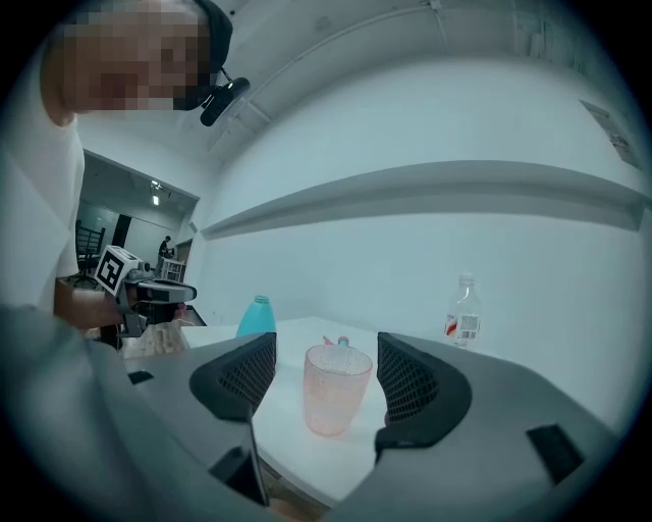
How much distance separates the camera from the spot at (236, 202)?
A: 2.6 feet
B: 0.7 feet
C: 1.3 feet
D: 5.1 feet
D: 5.1 feet
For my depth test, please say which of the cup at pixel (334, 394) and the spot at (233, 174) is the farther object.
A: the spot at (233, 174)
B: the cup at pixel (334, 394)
A: the spot at (233, 174)
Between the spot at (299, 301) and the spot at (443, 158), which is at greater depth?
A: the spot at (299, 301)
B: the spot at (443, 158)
A: the spot at (299, 301)
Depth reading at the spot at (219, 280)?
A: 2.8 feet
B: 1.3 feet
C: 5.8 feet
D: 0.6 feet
C: 5.8 feet
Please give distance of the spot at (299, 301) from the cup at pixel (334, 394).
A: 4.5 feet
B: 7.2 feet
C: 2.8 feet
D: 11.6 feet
C: 2.8 feet
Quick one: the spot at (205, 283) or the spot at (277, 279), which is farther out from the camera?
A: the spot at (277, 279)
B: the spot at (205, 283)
B: the spot at (205, 283)
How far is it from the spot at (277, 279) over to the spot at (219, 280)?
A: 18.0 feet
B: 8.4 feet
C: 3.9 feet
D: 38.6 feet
C: 3.9 feet
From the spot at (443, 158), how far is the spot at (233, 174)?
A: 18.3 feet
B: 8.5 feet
B: 8.5 feet
